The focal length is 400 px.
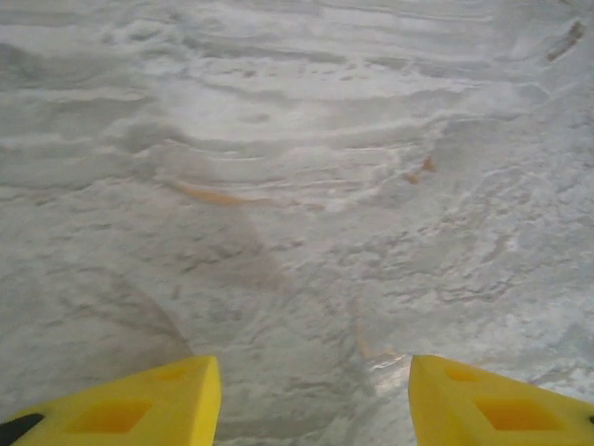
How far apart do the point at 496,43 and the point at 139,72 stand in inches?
4.45

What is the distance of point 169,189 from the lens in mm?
98

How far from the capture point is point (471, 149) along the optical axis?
12.4 cm

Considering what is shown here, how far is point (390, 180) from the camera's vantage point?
4.52 inches

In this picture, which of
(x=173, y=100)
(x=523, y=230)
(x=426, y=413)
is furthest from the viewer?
(x=523, y=230)

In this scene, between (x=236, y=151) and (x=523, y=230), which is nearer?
(x=236, y=151)

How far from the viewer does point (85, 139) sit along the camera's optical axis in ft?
0.308

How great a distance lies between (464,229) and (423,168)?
23 mm

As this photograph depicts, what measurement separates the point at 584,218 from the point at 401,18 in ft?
0.303

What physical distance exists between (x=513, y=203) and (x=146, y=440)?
12.1 cm

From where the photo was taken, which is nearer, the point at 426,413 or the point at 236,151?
the point at 426,413

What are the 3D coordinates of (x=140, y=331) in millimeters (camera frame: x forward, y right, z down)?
(93, -37, 25)

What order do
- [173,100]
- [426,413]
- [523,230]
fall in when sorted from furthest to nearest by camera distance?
[523,230], [173,100], [426,413]

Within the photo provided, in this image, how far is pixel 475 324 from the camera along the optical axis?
118 mm

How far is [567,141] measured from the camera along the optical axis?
13.6 centimetres

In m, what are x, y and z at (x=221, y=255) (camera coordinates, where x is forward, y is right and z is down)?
(0.100, -0.019, 0.008)

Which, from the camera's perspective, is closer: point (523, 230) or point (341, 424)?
point (341, 424)

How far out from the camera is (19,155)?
90 mm

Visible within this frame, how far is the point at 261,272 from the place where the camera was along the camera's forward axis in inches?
4.02

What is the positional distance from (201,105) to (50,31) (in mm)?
37

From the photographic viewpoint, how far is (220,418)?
0.096 meters

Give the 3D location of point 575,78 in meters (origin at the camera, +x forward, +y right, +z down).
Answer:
(0.140, 0.101, -0.052)
